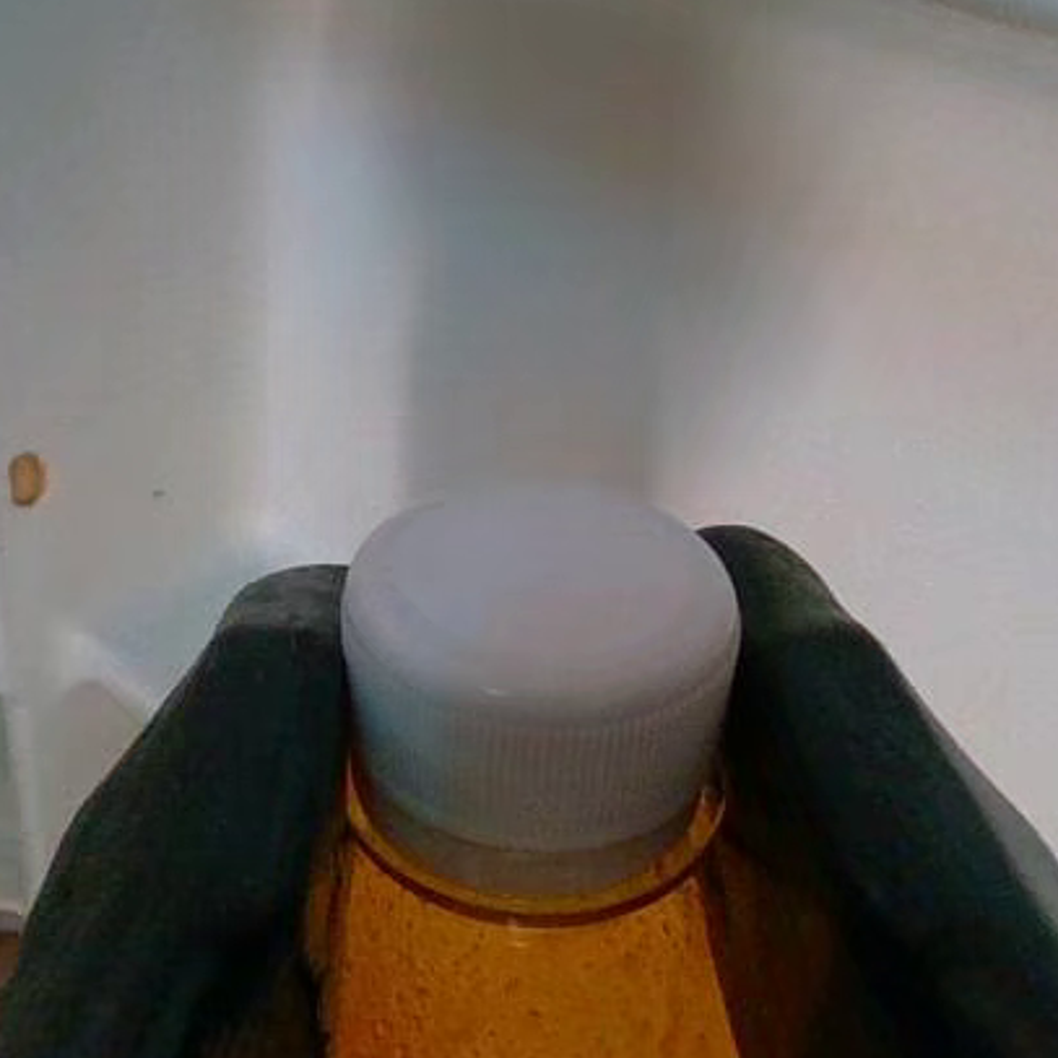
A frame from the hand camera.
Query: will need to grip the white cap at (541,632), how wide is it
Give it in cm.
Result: The white cap at (541,632) is approximately 2.5 centimetres in width.
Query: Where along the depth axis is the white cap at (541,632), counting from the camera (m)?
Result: From the lens, the white cap at (541,632) is about 0.069 metres away.
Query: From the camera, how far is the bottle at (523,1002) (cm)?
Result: The bottle at (523,1002) has a depth from the camera of 7.5 centimetres.
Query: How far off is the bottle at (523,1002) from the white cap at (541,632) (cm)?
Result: Going straight from the white cap at (541,632) to the bottle at (523,1002) covers 2.8 centimetres.
